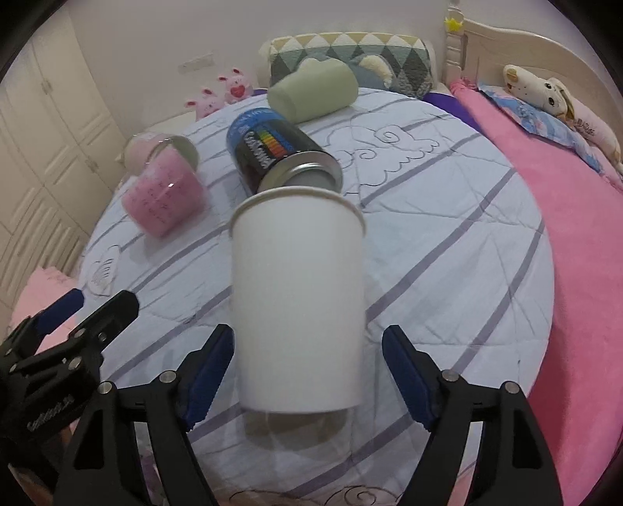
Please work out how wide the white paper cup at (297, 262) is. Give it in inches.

I'd say 2.2 inches.

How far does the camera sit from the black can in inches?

Estimated at 5.3 inches.

